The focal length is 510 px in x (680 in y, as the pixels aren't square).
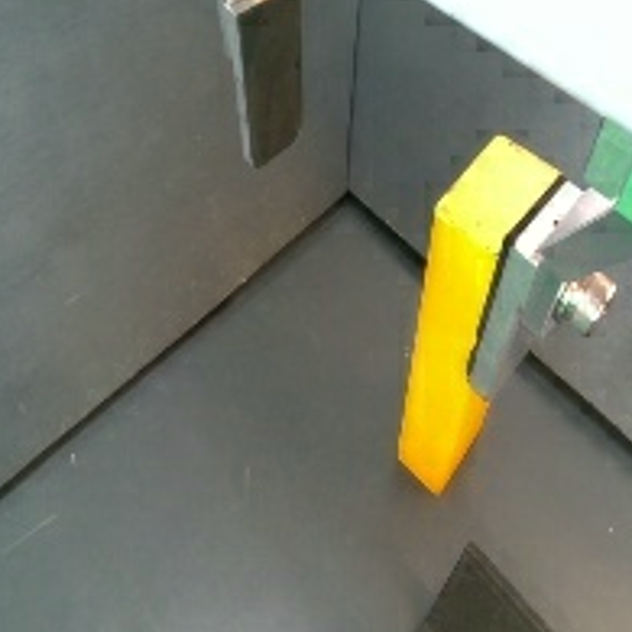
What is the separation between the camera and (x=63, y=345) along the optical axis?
0.314 meters

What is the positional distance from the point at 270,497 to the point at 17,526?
0.145 metres

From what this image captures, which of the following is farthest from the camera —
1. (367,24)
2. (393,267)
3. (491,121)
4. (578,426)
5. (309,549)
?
(367,24)

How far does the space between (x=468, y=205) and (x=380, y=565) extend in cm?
16.1

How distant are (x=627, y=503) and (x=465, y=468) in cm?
9.5

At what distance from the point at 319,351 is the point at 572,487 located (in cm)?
17.1

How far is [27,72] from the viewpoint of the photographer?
303mm

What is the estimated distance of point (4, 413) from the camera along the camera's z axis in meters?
0.299

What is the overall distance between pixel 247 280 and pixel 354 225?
92mm

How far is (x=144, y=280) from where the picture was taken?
0.337 m

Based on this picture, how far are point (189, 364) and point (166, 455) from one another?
0.169 feet

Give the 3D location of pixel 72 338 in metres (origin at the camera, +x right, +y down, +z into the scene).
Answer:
(-0.149, 0.011, 0.316)

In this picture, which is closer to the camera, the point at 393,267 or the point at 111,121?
the point at 111,121

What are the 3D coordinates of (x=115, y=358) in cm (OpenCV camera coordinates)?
(-12.8, 2.0, 32.8)

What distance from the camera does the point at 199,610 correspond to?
0.268 m

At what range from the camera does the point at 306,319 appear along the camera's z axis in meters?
0.361

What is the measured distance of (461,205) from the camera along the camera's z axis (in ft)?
0.631

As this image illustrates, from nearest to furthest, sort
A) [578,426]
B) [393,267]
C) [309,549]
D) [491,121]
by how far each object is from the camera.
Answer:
[309,549] → [578,426] → [491,121] → [393,267]

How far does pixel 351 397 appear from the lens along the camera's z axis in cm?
32.9

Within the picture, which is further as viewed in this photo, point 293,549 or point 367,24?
point 367,24

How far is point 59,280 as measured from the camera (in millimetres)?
313

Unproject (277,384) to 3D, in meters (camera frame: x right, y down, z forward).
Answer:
(-0.025, 0.034, 0.336)

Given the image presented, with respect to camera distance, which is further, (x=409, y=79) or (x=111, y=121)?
(x=409, y=79)
